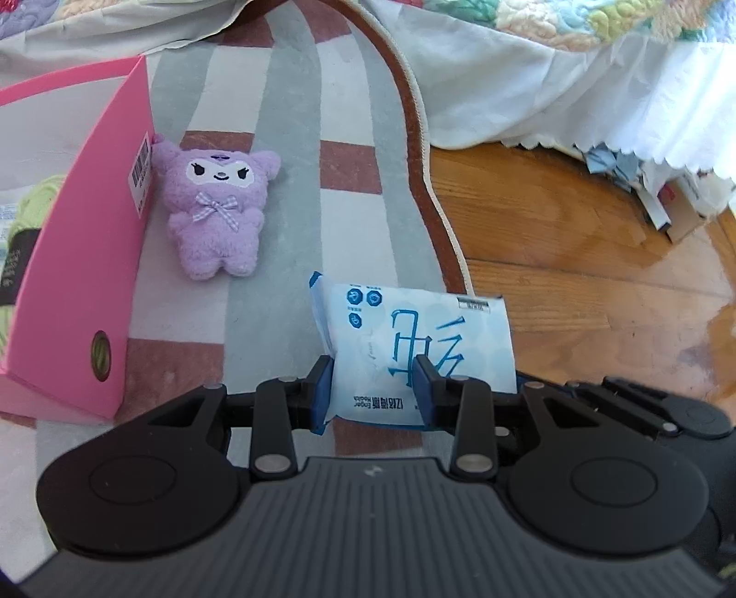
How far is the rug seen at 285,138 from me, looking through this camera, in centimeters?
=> Around 29.6 cm.
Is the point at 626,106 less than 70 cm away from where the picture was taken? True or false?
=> true
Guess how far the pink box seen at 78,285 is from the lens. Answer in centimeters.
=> Close to 10.8 cm.
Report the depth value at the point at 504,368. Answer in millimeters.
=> 165 mm.
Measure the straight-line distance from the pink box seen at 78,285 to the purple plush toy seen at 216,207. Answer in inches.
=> Around 4.1 in.
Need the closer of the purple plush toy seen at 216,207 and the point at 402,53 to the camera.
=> That's the purple plush toy seen at 216,207.
